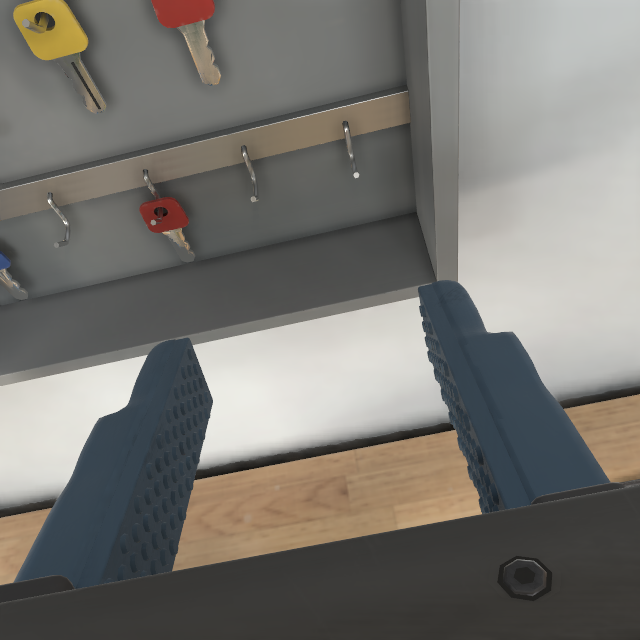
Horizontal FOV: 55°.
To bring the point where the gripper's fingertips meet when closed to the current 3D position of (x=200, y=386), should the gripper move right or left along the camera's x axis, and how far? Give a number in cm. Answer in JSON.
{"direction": "left", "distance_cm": 2.7}

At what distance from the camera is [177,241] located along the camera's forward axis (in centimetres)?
34.6

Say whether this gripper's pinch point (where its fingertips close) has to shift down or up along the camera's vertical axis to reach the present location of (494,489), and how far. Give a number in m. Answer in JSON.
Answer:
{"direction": "down", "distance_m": 0.017}

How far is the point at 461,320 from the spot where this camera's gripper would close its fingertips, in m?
0.042

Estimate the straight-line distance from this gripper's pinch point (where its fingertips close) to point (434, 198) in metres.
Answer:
0.161

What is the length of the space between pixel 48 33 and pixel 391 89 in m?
0.152

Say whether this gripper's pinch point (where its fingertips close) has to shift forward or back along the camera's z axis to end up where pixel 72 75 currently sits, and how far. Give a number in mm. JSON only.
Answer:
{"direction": "forward", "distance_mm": 101}

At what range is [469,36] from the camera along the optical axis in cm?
29.8

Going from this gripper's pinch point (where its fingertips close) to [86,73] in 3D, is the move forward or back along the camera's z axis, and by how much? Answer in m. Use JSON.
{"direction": "forward", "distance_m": 0.101}

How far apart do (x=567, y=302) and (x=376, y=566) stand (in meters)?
0.507

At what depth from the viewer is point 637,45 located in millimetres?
315

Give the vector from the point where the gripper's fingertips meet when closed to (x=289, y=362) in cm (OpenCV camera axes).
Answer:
(-2.5, 3.2, 39.5)

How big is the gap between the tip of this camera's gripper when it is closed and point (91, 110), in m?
0.180

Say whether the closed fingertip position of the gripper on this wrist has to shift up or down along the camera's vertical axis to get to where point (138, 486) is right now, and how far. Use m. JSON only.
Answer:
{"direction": "down", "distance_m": 0.022}

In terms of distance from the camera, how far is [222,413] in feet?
2.028

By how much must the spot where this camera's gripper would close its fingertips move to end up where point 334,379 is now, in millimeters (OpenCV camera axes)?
(16, 51, 435)

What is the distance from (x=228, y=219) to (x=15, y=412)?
0.332 meters

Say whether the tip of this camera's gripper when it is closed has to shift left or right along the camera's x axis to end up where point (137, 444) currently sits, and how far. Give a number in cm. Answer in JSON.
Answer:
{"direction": "left", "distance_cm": 3.2}

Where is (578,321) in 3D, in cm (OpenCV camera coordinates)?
(23.4, 0.1, 55.4)

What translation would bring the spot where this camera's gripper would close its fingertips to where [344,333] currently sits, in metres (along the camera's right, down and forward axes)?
(0.023, 0.005, 0.365)
